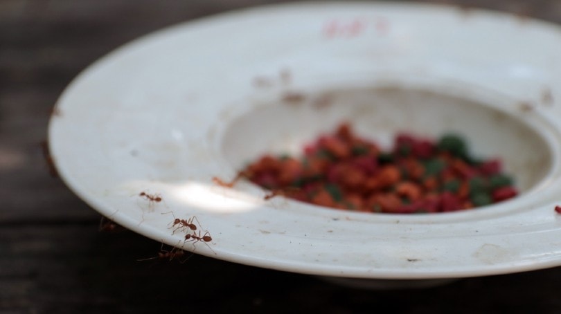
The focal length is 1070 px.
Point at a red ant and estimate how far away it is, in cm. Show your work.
Location: (167, 254)
Edge pixels: (137, 259), (184, 252)
Size in pixels = √((184 − 137)² + (259 − 252)²) = 48 px
Real size ≈ 1.3 cm
Distance = focal length × real size ÷ size in pixels = 1070 × 1.3 ÷ 48 = 29.0 cm
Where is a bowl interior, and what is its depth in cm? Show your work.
Location: (393, 119)
Edge pixels: (235, 119), (543, 136)
Size in pixels = √((543 − 235)² + (136 − 119)²) = 308 px
Real size ≈ 10.9 cm
Distance = focal length × real size ÷ size in pixels = 1070 × 10.9 ÷ 308 = 37.9 cm
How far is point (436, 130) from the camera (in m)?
0.385
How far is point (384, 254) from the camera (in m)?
0.261
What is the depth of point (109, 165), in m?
0.299
